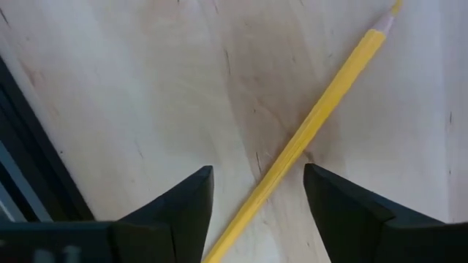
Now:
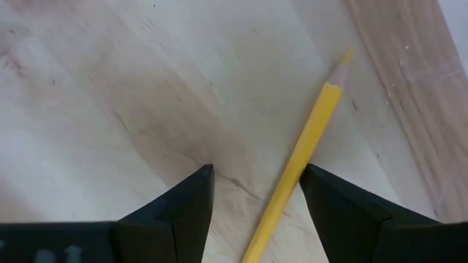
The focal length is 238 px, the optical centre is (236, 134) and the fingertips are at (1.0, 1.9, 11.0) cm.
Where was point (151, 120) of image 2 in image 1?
[256, 69]
